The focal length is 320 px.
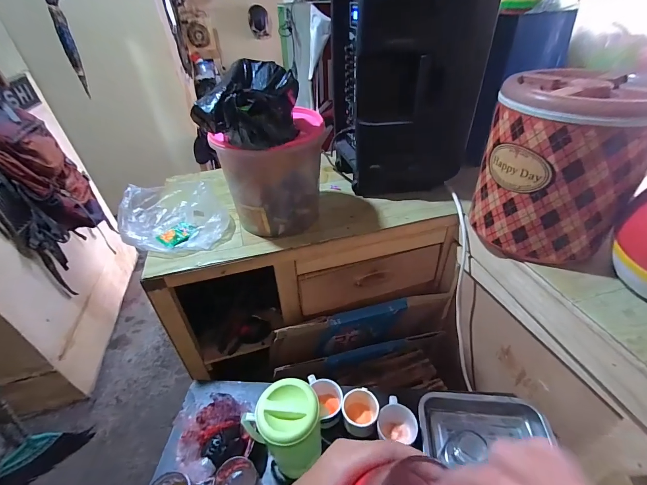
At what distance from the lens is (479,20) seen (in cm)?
65.5

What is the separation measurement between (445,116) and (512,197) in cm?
27.9

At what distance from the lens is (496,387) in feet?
2.81

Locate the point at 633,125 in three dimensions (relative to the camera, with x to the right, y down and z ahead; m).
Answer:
(0.476, -0.180, 0.485)

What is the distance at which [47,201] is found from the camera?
4.812 ft

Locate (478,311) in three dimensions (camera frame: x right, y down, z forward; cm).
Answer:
(42.3, 18.7, 86.1)

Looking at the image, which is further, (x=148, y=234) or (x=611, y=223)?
(x=148, y=234)

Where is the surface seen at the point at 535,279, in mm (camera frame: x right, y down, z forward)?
(429, 75, 641)

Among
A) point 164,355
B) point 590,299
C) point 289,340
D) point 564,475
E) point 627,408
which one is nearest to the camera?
point 564,475

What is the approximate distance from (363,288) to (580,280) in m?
0.47

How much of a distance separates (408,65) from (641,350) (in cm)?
67.9

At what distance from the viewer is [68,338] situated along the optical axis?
156.9 centimetres

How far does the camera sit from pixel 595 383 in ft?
1.86

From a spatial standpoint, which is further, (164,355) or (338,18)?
(164,355)

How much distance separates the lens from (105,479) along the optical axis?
4.442 feet

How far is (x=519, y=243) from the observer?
657 millimetres

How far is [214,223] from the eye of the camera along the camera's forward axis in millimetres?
769

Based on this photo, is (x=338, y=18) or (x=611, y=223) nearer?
(x=611, y=223)

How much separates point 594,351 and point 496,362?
31.6 centimetres

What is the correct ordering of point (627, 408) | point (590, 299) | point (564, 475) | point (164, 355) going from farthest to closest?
point (164, 355) → point (590, 299) → point (627, 408) → point (564, 475)

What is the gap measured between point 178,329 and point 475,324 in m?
0.80

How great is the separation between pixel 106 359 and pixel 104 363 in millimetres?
40

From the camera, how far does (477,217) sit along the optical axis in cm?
72.9
